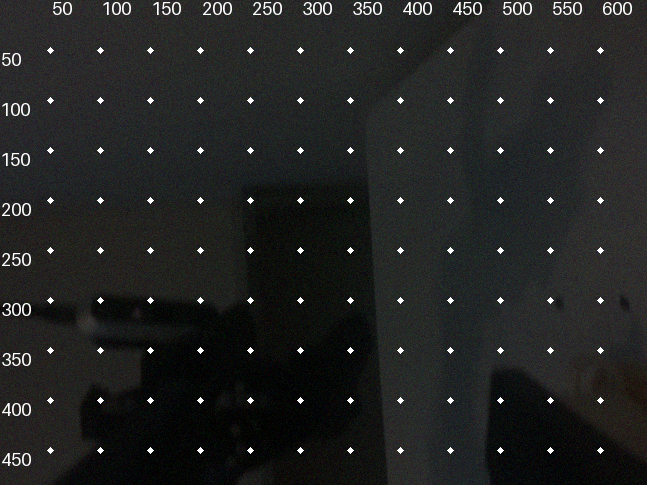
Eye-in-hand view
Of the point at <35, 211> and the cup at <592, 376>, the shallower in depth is the cup at <592, 376>.
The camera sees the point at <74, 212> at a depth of 103.3 cm.
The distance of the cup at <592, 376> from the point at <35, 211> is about 93.0 cm.
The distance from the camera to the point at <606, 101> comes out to 32.0 cm.
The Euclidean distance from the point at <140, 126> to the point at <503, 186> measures 41.0 cm.
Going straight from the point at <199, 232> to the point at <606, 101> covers 83.6 cm.
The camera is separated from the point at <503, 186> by 43.2 cm.
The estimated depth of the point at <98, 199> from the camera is 96.7 cm.
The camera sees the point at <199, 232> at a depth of 107.1 cm.
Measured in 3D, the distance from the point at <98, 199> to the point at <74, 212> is 9.4 cm.
